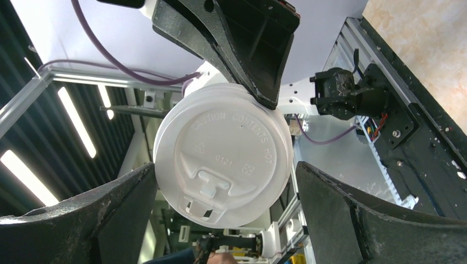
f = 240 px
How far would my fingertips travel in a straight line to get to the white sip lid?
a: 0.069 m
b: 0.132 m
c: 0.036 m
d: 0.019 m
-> d
